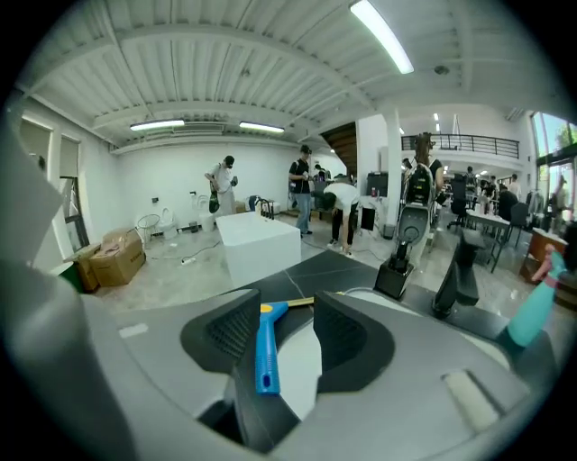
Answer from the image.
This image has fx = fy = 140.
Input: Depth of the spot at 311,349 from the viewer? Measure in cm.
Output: Around 18 cm.
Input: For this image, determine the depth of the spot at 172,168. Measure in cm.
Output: The spot at 172,168 sits about 307 cm away.
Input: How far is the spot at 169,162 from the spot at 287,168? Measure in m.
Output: Looks like 3.92 m.
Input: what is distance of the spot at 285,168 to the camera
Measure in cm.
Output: 491 cm, roughly.
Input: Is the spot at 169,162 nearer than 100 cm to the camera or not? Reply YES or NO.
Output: NO
